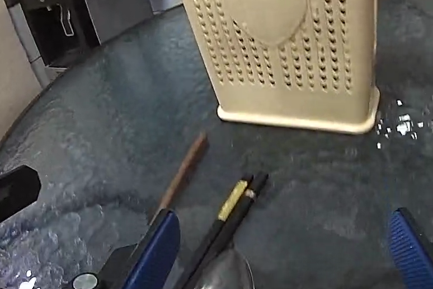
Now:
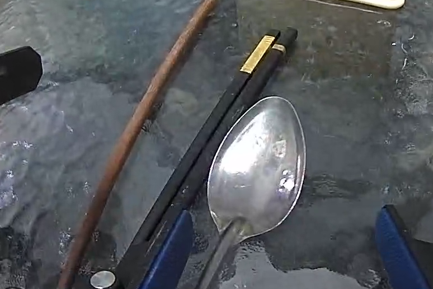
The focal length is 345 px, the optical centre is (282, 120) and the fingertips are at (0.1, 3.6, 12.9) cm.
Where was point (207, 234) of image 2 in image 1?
out of view
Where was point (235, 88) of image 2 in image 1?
[213, 233]
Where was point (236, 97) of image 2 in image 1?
[213, 241]
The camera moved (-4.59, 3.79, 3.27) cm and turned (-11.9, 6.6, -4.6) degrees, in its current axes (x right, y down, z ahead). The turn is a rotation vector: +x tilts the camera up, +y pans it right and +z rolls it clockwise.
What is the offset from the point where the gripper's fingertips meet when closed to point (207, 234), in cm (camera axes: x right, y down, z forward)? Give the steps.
In image 1: out of view, so can't triangulate
Depth ≈ 12.8 cm
Right of the camera ≈ -2.9 cm
Down from the camera ≈ 4.5 cm
Offset = (right, down, depth) − fingertips = (-2.9, 4.5, 12.8) − (0.1, 3.6, 12.9) = (-3.0, 0.9, -0.1) cm
Between the fingers? maybe
